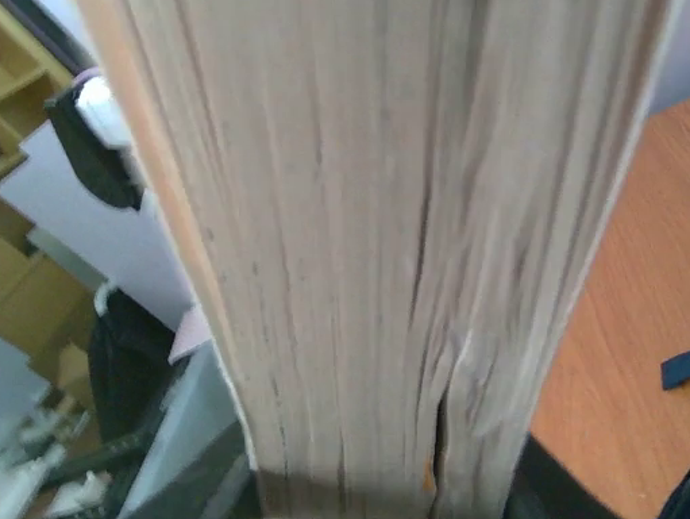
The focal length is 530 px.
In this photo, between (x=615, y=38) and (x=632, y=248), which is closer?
(x=615, y=38)

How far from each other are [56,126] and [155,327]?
767 millimetres

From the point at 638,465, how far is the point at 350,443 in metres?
0.401

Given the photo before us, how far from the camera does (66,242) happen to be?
109.1 centimetres

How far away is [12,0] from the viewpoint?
725 millimetres

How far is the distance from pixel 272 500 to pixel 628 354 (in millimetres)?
452

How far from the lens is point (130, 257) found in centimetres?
108.0

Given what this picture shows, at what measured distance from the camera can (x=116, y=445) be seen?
0.889 m

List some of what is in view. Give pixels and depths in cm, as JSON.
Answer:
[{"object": "cream pages", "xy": [396, 223], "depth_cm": 5.3}]

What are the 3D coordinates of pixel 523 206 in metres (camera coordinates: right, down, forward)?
(0.018, -0.005, 0.051)

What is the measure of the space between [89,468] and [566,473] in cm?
95.2

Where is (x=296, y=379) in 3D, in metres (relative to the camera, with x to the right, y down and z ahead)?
(-0.006, 0.014, 0.065)

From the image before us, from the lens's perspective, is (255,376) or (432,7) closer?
(432,7)

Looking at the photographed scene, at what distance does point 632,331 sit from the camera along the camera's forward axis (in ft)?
1.510

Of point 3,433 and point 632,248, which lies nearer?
point 632,248

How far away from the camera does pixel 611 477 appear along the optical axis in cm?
38.9

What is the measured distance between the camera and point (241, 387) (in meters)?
0.068

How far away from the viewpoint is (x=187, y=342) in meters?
1.038
